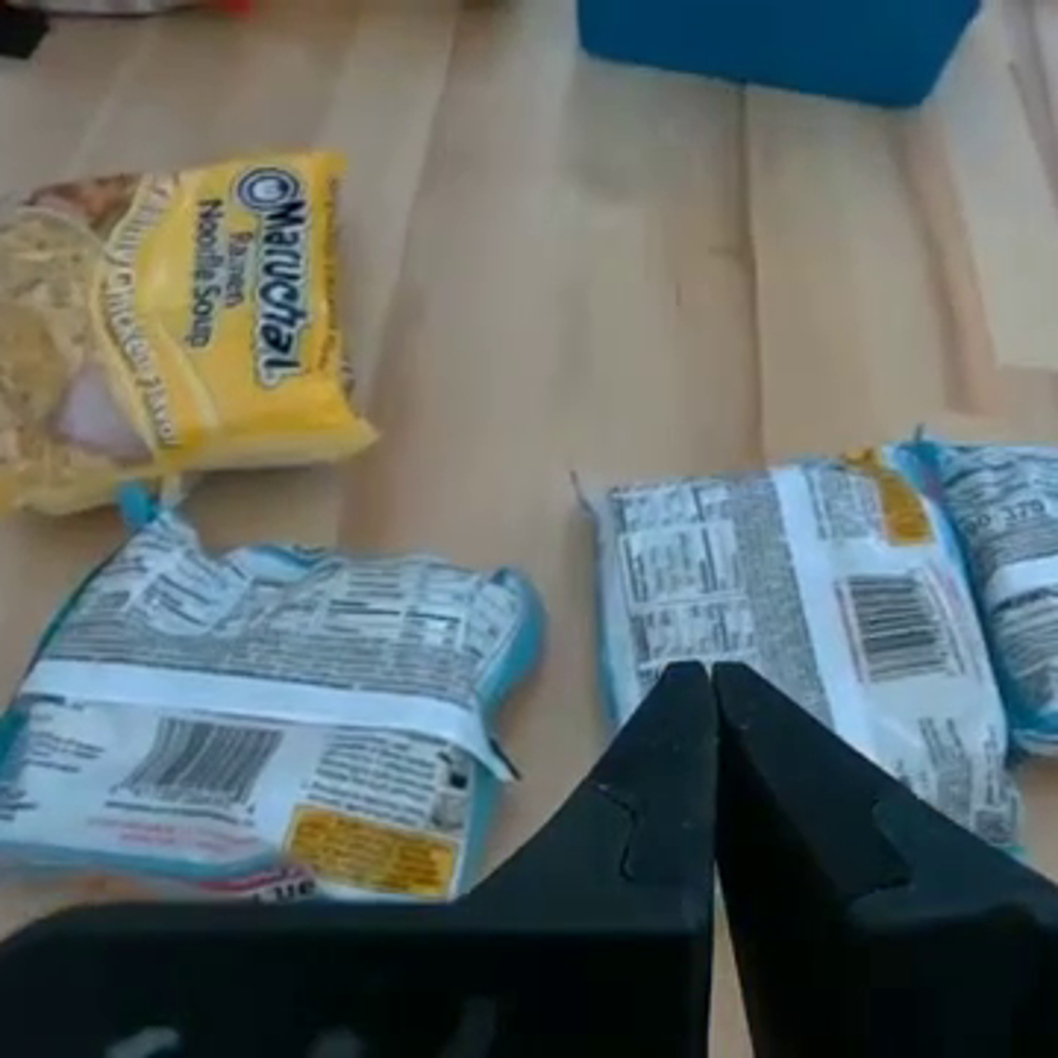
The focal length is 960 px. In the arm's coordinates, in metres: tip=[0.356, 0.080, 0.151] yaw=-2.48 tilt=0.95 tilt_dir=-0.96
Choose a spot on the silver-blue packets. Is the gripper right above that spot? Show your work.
Silver-blue packets: pixel (797, 636)
Going straight down, the gripper lands at: (620, 953)
Gap right in the picture ≈ 0.043 m
Gap up in the picture ≈ 0.073 m
Picture right, in the arm's axes = (cos(yaw), sin(yaw)) = (cos(-2.48), sin(-2.48)) = (-0.789, -0.614)
Picture up, in the arm's axes = (-sin(yaw), cos(yaw)) = (0.614, -0.789)
Move = gap right × picture right + gap up × picture up = 0.043 × (-0.789, -0.614) + 0.073 × (0.614, -0.789) = (0.011, -0.084) m
Target = tip + move = (0.356, 0.080) + (0.011, -0.084) = (0.367, -0.004) m
Distance to move = √(0.011² + (-0.084)²) = 0.085 m
Lined up (within 0.02 m)? 0.085 ≥ 0.02, so no
